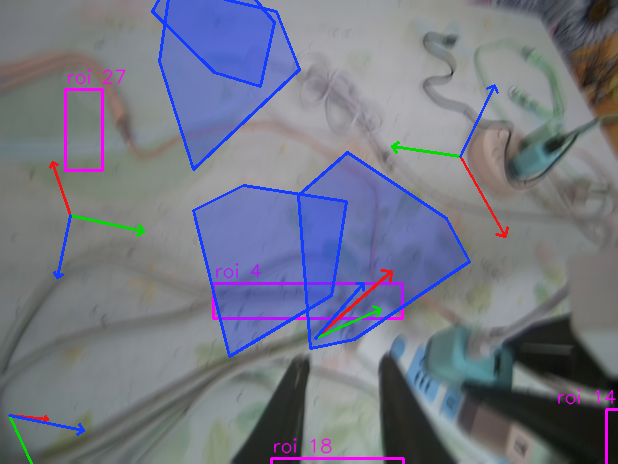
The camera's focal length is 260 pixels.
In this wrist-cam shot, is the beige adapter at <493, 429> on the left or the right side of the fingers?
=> Pretty sure it's right.
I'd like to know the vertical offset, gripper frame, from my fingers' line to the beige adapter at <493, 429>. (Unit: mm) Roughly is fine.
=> Roughly 138 mm down.
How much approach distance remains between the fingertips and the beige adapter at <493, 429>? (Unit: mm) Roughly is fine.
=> The beige adapter at <493, 429> is 52 mm ahead.
